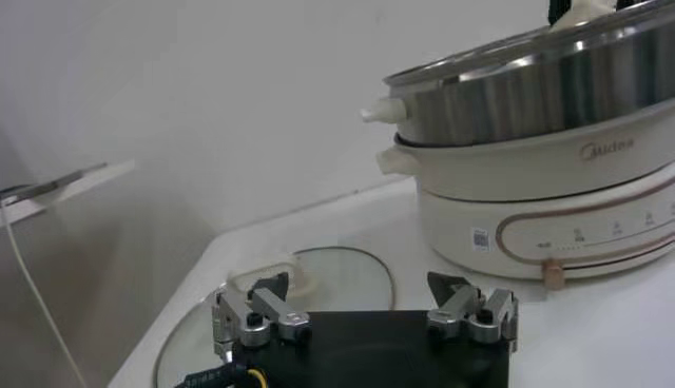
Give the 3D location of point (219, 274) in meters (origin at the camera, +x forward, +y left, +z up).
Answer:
(0.558, 0.195, -0.125)

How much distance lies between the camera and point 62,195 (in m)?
0.433

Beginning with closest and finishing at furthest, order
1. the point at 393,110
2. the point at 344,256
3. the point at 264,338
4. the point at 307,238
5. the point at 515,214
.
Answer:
the point at 264,338, the point at 515,214, the point at 393,110, the point at 344,256, the point at 307,238

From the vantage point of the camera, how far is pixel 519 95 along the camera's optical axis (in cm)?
26.2

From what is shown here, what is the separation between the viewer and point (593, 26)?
0.775 ft

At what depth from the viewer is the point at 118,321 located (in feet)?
2.703

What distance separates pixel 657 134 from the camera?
10.20 inches

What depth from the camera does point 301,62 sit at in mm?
667

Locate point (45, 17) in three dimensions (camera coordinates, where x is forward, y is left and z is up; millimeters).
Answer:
(628, 539, 328)

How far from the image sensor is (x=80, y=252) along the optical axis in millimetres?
768

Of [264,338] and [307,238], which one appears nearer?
[264,338]

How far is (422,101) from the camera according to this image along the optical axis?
1.061ft

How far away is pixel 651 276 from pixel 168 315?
555mm

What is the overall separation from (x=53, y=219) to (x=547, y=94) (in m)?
0.925

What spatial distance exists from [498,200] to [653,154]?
0.115 metres

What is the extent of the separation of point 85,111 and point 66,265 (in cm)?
35.6

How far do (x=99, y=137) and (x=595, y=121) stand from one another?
0.810 metres

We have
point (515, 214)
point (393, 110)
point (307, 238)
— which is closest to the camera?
point (515, 214)

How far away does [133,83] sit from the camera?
66.7 cm

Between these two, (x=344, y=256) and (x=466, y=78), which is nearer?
(x=466, y=78)

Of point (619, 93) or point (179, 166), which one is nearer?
point (619, 93)

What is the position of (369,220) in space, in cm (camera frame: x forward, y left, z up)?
(58.8, -4.9, -4.0)

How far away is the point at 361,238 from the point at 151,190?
1.582 feet
